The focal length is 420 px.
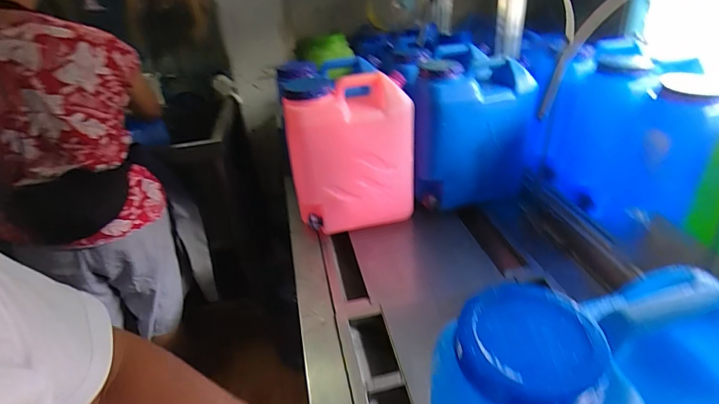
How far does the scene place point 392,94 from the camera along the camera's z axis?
40.86 inches

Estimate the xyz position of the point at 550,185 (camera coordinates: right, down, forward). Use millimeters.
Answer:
(526, -45, 1142)

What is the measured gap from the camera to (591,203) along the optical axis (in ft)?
3.623

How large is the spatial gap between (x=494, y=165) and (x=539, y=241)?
0.791ft

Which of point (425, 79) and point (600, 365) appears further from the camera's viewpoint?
point (425, 79)

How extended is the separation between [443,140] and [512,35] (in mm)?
481

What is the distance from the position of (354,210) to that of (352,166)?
12.9 centimetres

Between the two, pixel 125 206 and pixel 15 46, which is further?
pixel 125 206

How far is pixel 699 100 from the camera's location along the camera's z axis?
2.714 feet

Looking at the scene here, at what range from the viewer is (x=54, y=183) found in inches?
37.18

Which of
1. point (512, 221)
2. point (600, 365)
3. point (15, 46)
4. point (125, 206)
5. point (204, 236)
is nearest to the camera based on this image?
point (600, 365)

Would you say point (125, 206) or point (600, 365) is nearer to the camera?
point (600, 365)

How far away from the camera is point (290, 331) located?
4.935ft

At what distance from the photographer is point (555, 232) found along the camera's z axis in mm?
1111

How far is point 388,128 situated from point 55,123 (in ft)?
2.483

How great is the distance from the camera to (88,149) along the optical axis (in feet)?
3.109

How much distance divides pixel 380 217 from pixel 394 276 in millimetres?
180

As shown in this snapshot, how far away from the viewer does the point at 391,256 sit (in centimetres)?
108.4

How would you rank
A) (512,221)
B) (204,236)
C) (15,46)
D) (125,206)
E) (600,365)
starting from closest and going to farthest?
(600,365) → (15,46) → (125,206) → (512,221) → (204,236)

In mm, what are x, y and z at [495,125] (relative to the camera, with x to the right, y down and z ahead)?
(363, -204, 1109)

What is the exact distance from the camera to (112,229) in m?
1.016

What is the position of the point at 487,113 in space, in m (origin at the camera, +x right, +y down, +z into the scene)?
(0.337, -0.233, 1.092)

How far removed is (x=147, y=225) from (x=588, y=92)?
1186mm
